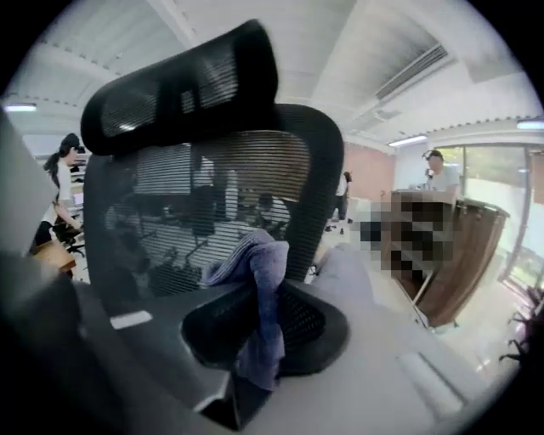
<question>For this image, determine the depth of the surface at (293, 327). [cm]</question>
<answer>I'd estimate 7.2cm.</answer>
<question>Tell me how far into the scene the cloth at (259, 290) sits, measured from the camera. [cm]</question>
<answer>The depth is 9.0cm.</answer>
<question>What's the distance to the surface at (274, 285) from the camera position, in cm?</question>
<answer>Looks like 9.0cm.</answer>
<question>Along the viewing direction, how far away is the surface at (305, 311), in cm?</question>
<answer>It's 6.5cm away.</answer>
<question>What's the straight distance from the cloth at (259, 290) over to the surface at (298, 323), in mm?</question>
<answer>approx 37mm</answer>
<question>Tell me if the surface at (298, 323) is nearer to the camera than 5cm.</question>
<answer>No.</answer>
